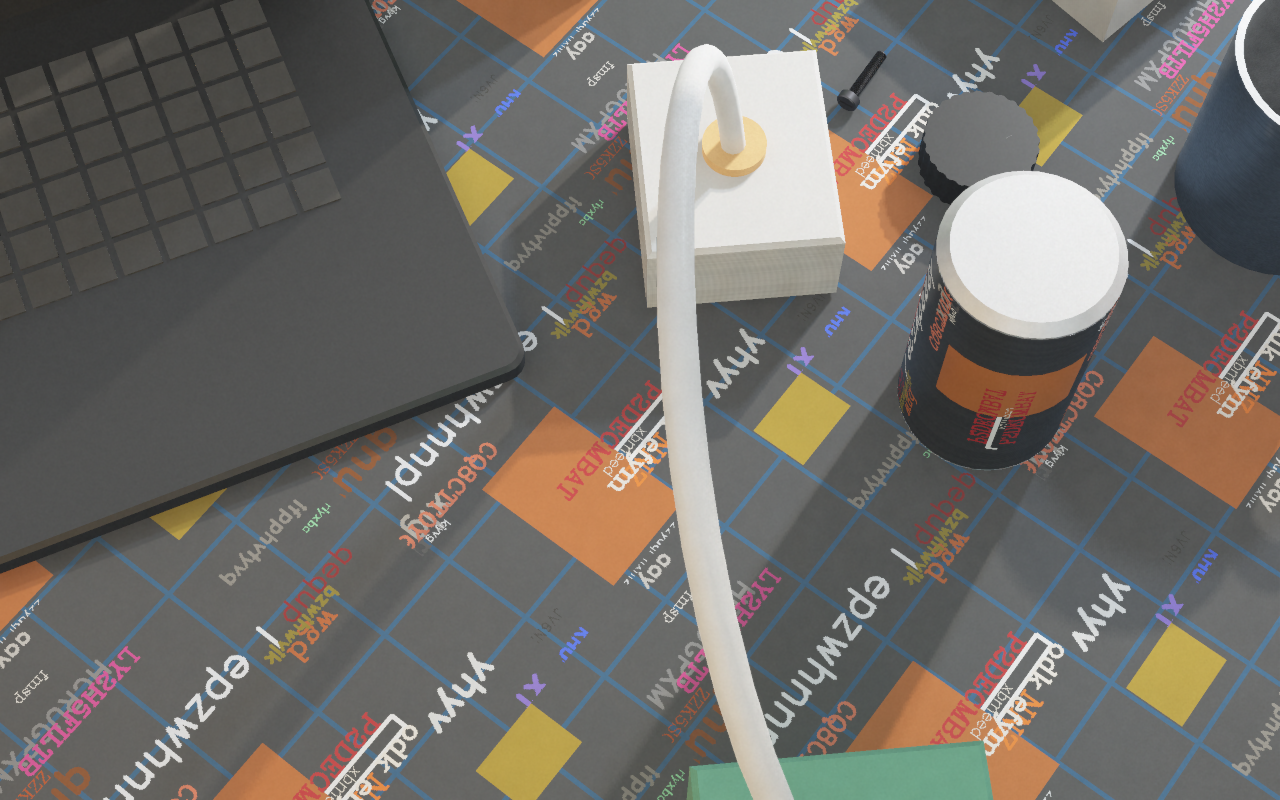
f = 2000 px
Q: The bolt seen at [852, 94] or the can seen at [1009, 317], which one's closer?
A: the can
Q: Where along the depth axis is the spot at [890, 416], counting from the camera? (Unit: millimeters)
A: 793 mm
Q: depth from camera for the cap seen at [975, 142]
(Unit: millimeters)
A: 826 mm
Q: Say the depth of the spot at [1258, 439]. (Unit: millimeters)
A: 789 mm
Q: What's the camera depth reading for the spot at [1113, 255]? (Unit: millimeters)
A: 685 mm
Q: Can you tell if the spot at [365, 80] is more than 1000 mm away from the camera? True or false?
A: false
Q: So how far away from us is the spot at [249, 168] in this picture? (Unit: millimeters)
A: 826 mm
Q: Depth of the spot at [73, 421] from the viewer? (Unit: millimeters)
A: 779 mm
